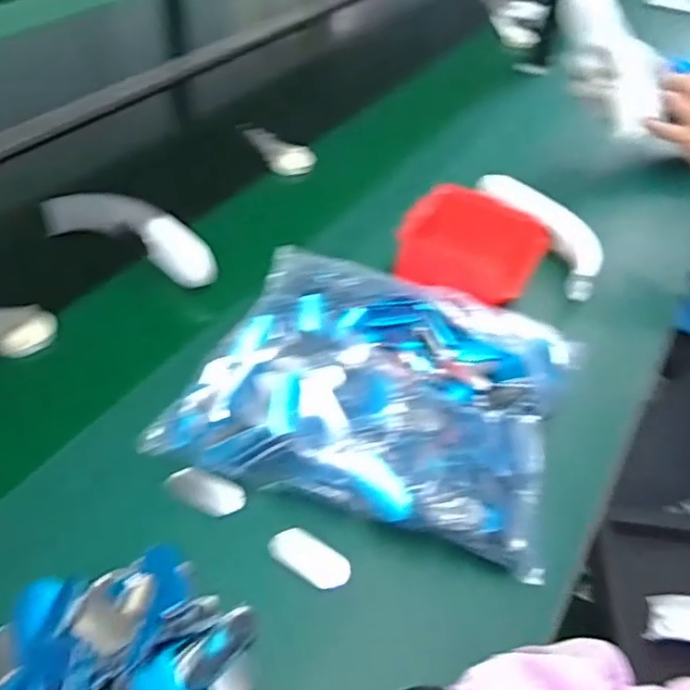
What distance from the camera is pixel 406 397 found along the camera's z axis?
52.0 cm

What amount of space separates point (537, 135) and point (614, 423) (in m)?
0.647

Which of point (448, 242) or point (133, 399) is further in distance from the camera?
point (448, 242)

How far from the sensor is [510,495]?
514 millimetres

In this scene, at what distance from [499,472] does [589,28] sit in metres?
0.609

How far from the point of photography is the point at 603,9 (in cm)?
79.9

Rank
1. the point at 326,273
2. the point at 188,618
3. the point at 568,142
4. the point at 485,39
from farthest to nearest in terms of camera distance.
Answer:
the point at 485,39 → the point at 568,142 → the point at 326,273 → the point at 188,618

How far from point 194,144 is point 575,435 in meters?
1.598

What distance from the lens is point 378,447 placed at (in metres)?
0.504

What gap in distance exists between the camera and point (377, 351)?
24.53 inches

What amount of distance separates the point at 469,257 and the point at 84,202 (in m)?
0.406

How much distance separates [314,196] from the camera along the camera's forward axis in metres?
1.151

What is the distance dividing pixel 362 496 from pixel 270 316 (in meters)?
0.197

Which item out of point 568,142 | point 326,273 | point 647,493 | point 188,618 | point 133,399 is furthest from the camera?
point 568,142

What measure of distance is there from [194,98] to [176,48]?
0.275 m

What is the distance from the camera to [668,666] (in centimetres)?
58.2

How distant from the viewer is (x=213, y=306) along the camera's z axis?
72.5 cm

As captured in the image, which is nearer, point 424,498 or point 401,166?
point 424,498

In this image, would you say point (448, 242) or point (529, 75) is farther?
point (529, 75)

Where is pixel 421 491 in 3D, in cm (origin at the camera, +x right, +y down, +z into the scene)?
(5.7, 10.9, 48.9)

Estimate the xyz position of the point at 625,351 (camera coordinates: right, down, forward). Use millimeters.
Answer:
(275, 7, 645)

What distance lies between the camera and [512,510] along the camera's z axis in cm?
51.0

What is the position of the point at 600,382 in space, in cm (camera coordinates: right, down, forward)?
(23.4, 3.4, 60.1)
